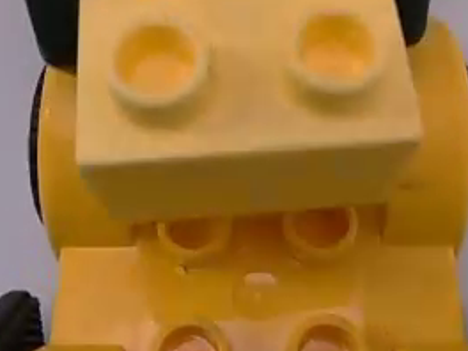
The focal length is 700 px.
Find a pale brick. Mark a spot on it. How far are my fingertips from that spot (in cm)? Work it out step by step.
Where the fingertips would meet: pixel (257, 328), depth ~ 9.5 cm
Pale brick: pixel (247, 23), depth ~ 7.2 cm
Forward = object depth - fingertip depth = 7.2 - 9.5 = -2.3 cm
Right of the fingertips ~ -0.1 cm
Down from the fingertips ~ -4.0 cm
Distance = sqrt(forward**2 + right**2 + down**2) = sqrt((-2.3)**2 + (-0.1)**2 + (-4.0)**2) = 4.6 cm
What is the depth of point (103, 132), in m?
0.07
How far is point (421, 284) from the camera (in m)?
0.09
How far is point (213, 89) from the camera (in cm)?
6.8
